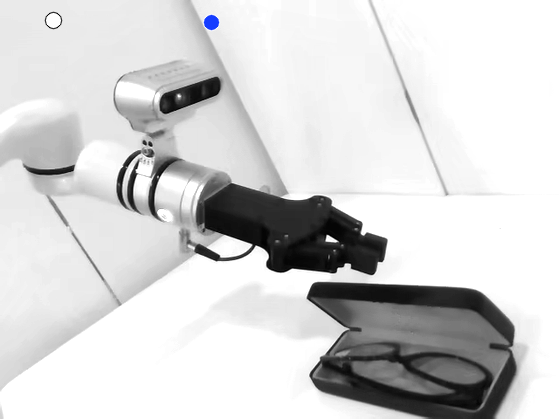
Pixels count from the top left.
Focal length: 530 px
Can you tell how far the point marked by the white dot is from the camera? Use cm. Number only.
76.8
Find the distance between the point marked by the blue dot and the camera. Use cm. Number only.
86.0
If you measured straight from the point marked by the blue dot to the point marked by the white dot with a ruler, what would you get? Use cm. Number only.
23.5
